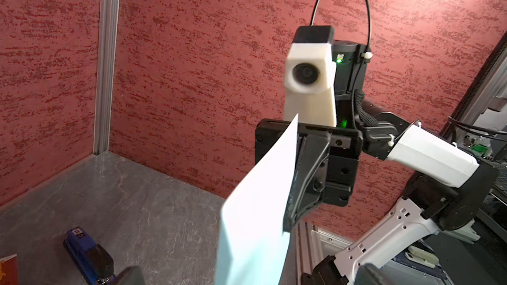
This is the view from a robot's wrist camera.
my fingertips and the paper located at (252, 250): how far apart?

0.4 inches

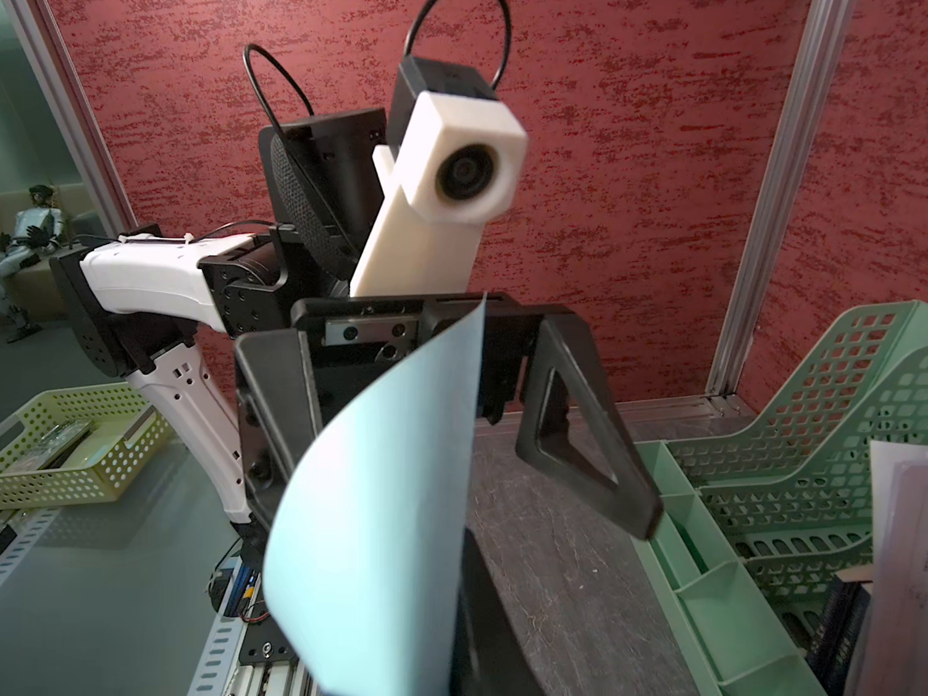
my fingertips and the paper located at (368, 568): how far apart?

1.3 inches

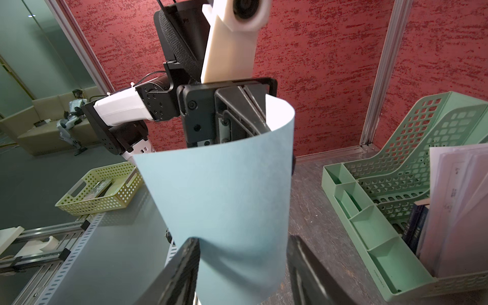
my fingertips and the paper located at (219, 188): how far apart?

1.5 inches

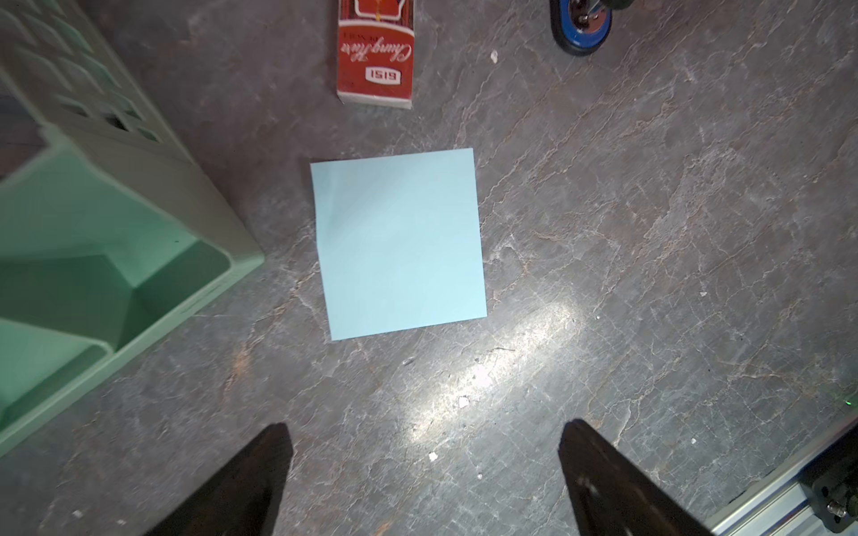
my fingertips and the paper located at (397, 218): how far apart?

5.9 inches

